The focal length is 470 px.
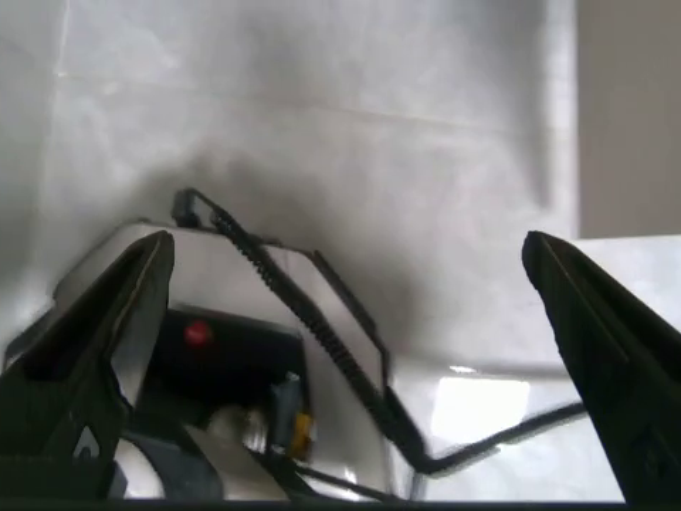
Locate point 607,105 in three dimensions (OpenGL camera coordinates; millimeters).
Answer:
(300, 168, -537)

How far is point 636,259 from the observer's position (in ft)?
2.409

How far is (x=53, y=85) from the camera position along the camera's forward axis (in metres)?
0.834

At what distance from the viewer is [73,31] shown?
84.1cm

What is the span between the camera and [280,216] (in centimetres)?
79.3

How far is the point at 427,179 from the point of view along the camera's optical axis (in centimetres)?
76.9

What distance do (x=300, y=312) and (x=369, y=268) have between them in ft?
0.881

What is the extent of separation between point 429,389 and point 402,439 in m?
0.236

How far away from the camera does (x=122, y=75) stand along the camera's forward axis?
2.724 ft

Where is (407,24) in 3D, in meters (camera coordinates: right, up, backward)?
(0.111, 0.382, -0.777)

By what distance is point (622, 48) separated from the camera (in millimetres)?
503

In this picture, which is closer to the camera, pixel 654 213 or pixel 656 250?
pixel 654 213

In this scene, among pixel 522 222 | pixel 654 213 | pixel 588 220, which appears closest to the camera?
pixel 654 213

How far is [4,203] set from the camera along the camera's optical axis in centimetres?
78.7

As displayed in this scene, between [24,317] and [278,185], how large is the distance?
1.834ft

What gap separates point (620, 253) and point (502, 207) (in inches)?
7.39

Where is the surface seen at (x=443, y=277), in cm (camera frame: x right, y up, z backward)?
(16.6, -3.6, -76.7)

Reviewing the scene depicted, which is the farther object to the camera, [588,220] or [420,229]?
[420,229]

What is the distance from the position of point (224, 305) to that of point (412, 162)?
40.1 centimetres

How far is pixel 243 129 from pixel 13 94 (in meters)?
0.394

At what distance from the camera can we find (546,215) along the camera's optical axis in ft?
2.459

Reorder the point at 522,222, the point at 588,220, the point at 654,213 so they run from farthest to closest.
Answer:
1. the point at 522,222
2. the point at 588,220
3. the point at 654,213

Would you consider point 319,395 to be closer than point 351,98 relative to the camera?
Yes
